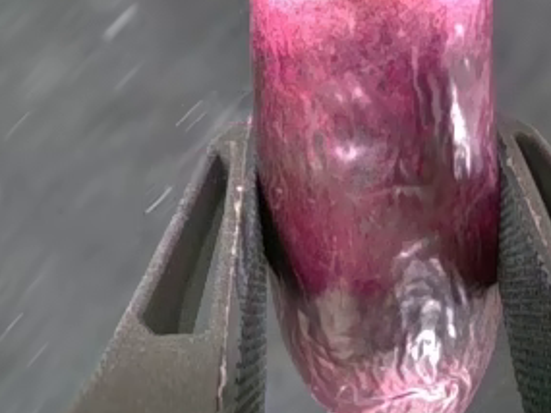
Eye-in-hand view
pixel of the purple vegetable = (x=376, y=199)
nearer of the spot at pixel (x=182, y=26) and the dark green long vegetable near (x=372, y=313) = can't see any dark green long vegetable
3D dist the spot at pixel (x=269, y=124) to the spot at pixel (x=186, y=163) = 8.4 centimetres
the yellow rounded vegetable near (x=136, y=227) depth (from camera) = yellow rounded vegetable not visible
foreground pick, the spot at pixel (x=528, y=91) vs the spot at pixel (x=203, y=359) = the spot at pixel (x=203, y=359)
